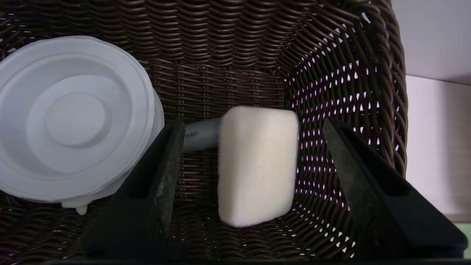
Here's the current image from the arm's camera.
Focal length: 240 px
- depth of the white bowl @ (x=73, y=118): 16 cm
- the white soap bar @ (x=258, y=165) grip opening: 6 cm
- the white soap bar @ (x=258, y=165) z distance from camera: 17 cm
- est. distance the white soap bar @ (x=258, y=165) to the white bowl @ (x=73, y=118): 13 cm
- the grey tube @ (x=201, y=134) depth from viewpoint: 20 cm
